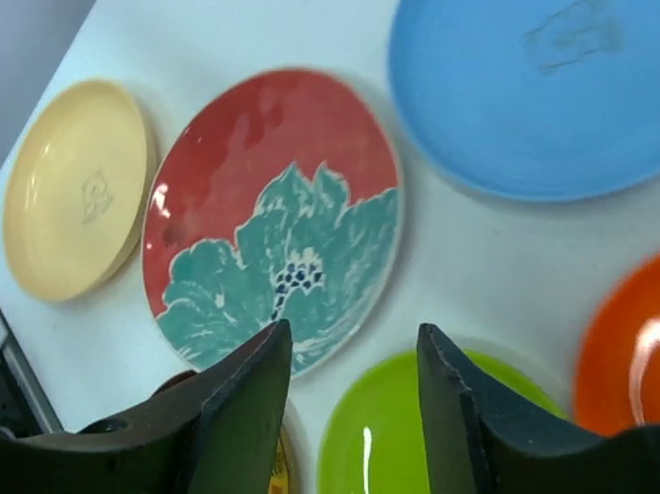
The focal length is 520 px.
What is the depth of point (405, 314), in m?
0.31
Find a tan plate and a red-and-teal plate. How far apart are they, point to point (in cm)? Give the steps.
Tan plate: at (83, 171), depth: about 47.3 cm
Red-and-teal plate: at (276, 208), depth: about 35.2 cm
Difference in the image plane: about 20.9 cm
Depth difference = 47.3 - 35.2 = 12.1 cm
Total distance = sqrt(difference in the image plane^2 + depth difference^2) = sqrt(20.9^2 + 12.1^2) = 24.1 cm
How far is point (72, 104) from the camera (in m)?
0.48
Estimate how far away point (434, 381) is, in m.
0.12
